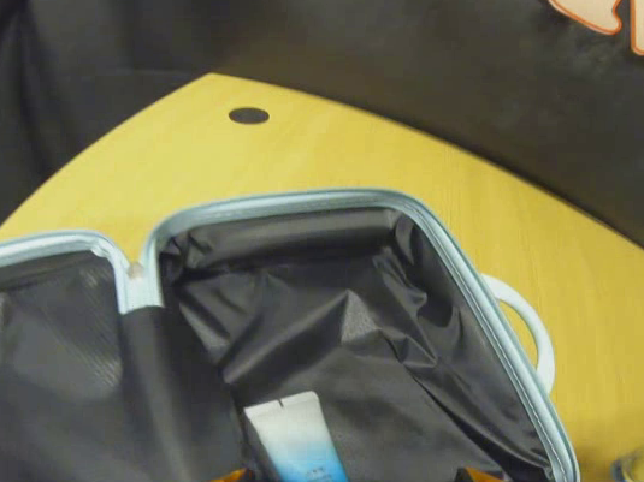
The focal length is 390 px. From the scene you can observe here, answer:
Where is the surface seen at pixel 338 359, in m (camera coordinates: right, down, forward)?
(0.011, 0.096, 0.264)

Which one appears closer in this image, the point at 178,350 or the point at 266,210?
the point at 178,350

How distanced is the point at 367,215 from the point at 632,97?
0.464m

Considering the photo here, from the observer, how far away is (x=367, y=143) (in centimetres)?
52.4

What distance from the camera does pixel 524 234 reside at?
1.546ft

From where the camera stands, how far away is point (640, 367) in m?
0.352

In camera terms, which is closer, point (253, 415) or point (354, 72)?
point (253, 415)

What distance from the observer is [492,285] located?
1.004 feet

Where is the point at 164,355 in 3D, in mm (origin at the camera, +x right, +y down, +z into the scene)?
(-81, 61, 176)

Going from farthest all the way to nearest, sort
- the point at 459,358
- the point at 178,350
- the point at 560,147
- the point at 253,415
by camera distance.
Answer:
the point at 560,147
the point at 459,358
the point at 253,415
the point at 178,350

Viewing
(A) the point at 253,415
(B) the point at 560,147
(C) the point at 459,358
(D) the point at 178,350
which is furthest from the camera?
(B) the point at 560,147

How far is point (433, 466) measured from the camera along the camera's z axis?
0.214 m

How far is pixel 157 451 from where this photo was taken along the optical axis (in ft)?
0.469

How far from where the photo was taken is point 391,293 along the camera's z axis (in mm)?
319

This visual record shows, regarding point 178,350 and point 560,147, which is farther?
point 560,147

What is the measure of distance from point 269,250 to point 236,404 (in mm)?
131

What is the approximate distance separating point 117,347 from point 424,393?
0.217 meters

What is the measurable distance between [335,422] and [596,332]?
0.363 meters

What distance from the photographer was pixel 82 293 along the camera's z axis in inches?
8.32

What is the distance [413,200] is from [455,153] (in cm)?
31.5

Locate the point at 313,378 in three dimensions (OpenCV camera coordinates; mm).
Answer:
(-7, 106, 249)

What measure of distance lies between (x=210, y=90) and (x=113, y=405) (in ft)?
1.755

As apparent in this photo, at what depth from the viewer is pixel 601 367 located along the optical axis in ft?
1.101
